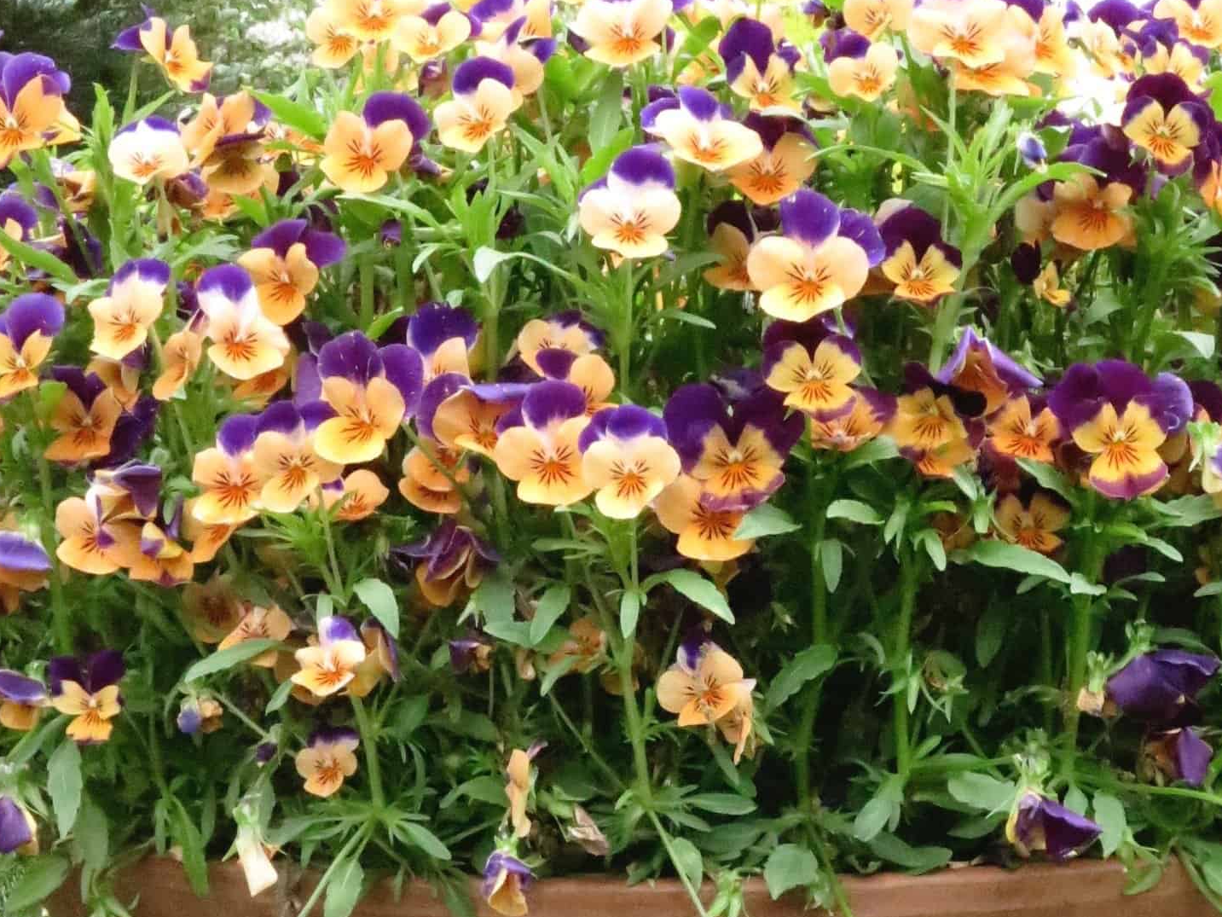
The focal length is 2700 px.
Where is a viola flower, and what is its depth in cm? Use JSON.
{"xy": [1120, 423], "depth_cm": 89.4}
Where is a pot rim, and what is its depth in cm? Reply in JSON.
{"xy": [865, 886], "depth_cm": 90.8}
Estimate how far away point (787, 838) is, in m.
0.928
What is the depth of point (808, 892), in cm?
90.7
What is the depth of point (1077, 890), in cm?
91.5
